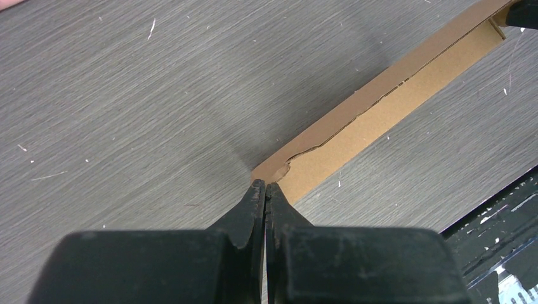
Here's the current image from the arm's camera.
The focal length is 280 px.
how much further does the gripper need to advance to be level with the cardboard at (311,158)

About 24 mm, forward only.

